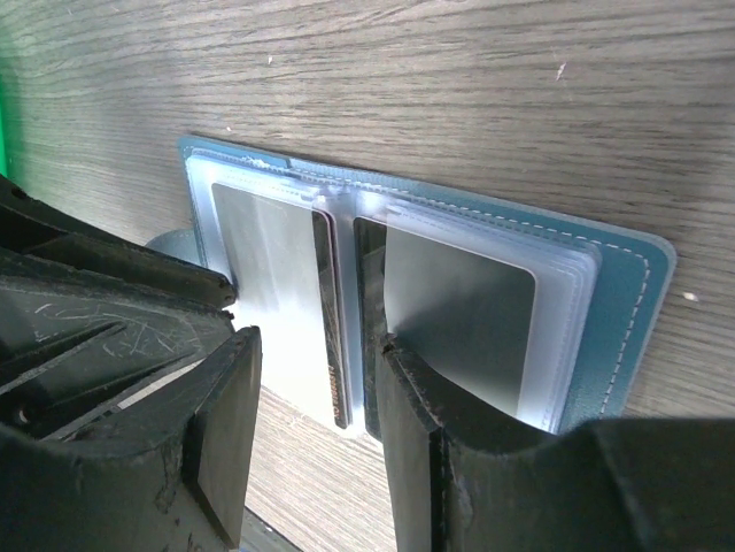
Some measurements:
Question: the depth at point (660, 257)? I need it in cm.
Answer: ~10.1 cm

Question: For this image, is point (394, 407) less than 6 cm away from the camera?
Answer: No

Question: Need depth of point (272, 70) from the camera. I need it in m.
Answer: ~0.141 m

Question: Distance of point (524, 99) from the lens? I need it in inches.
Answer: ~4.1 in

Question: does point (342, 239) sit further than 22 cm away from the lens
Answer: No

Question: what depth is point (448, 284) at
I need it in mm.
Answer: ~127 mm

